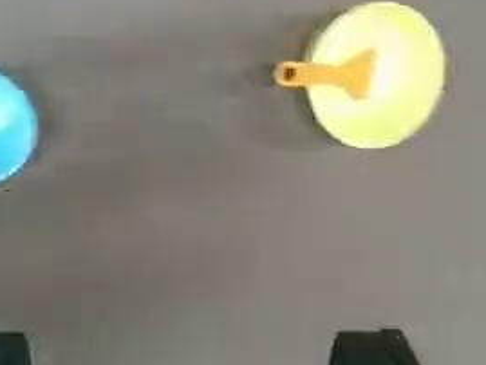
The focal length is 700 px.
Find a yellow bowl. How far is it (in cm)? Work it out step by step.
Position in the image: (380, 120)
Edge pixels: (376, 2), (376, 147)
Size in the image = 147 - 2 = 145 px
Real size ≈ 11.8 cm
Depth = focal length * real size / size in the image = 700 * 11.8 / 145 = 57.0 cm
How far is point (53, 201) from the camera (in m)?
0.557
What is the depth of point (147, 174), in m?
0.573
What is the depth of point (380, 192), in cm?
64.1
